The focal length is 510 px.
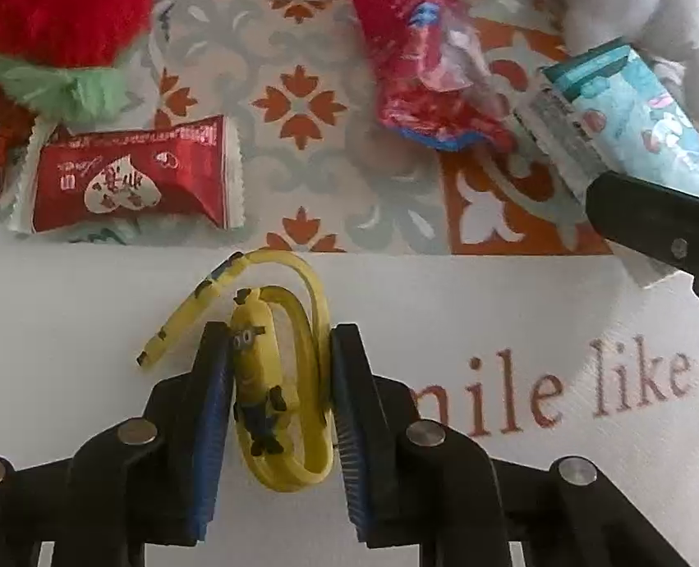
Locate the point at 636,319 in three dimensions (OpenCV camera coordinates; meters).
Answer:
(0.104, 0.016, 0.162)

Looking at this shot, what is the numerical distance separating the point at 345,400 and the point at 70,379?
0.081m

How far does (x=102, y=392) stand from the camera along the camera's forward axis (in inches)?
4.85

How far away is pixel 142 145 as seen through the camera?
0.122 m

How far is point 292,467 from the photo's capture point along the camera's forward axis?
0.333 ft

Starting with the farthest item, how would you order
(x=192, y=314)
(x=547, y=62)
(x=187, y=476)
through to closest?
(x=547, y=62)
(x=192, y=314)
(x=187, y=476)

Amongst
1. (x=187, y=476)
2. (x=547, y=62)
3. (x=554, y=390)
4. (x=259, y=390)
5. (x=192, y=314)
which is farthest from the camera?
(x=547, y=62)

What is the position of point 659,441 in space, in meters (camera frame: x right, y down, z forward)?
(0.114, 0.061, 0.153)

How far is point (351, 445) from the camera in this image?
0.084 m

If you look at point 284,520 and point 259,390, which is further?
point 284,520

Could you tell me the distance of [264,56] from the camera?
15.7cm

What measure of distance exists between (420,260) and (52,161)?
0.360ft

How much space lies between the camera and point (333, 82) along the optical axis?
6.28 inches

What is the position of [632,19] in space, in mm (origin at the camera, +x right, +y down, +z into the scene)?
(120, -100, 162)

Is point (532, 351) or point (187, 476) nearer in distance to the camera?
point (187, 476)

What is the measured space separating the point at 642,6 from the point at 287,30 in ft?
0.472

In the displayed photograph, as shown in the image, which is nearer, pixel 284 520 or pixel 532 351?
pixel 284 520

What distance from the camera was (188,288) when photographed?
0.442 ft

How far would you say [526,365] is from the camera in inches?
5.88

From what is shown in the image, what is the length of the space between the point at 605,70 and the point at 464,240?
0.233 feet

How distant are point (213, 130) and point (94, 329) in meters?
0.066

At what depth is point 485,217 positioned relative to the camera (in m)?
0.158
